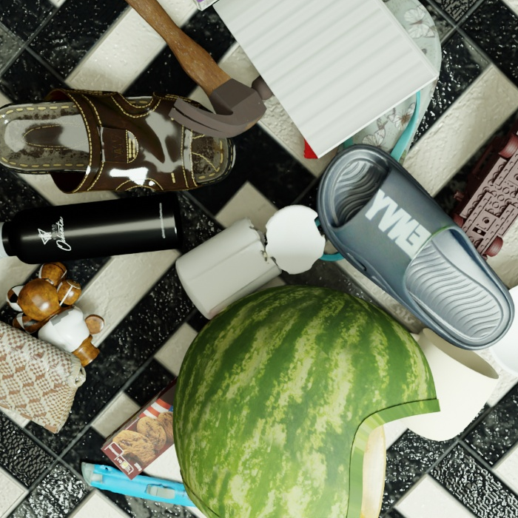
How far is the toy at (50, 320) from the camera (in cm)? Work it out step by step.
Edge pixels: (28, 281), (89, 363)
True size ~ 11.3 cm
Size in pixels = sqrt((89 - 28)**2 + (363 - 281)**2) = 102 px
Focal length ~ 680 px
Distance = focal length * true size / size in pixels = 680 * 11.3 / 102 = 75.3 cm
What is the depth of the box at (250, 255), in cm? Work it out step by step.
Edge pixels: (180, 283), (317, 215)
True size ~ 16.4 cm
Size in pixels = sqrt((317 - 180)**2 + (283 - 215)**2) = 153 px
Distance = focal length * true size / size in pixels = 680 * 16.4 / 153 = 72.9 cm
